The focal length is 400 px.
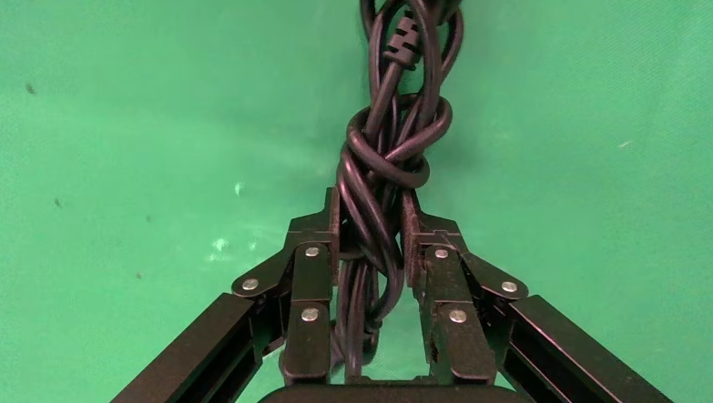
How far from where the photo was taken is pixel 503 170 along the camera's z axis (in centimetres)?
19.9

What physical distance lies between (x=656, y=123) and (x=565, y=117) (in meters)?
0.043

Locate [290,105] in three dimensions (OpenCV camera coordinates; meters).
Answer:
(-0.032, -0.047, 0.192)

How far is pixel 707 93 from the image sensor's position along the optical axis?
18.9 centimetres

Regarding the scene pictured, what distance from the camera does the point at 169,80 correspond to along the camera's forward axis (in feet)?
0.625

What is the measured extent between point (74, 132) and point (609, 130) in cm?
26.6

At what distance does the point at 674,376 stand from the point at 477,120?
18.4cm

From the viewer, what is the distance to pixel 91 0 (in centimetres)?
18.2

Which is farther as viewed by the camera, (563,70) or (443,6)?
(563,70)

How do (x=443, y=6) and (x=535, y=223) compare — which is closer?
(x=443, y=6)

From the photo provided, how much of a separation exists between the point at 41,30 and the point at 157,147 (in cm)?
7.4

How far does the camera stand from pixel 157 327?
0.216 metres

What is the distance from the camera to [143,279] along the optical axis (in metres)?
0.211

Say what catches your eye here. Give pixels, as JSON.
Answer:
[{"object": "power cord", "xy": [389, 141]}]

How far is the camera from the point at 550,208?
0.664ft

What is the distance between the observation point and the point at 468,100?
19.1 cm

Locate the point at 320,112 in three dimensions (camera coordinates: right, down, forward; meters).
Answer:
(-0.017, -0.043, 0.192)
